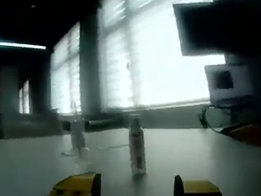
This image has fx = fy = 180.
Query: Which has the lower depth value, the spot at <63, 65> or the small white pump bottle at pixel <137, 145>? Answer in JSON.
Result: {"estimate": "small white pump bottle at pixel <137, 145>"}
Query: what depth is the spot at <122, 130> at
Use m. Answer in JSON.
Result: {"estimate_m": 1.30}
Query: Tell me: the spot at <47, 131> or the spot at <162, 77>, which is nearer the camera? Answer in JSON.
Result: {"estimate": "spot at <47, 131>"}
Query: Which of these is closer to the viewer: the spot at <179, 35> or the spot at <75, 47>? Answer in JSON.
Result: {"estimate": "spot at <179, 35>"}
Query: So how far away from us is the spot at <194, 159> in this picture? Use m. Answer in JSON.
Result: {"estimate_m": 0.39}
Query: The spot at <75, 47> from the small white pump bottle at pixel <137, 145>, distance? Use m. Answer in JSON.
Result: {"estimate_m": 3.31}
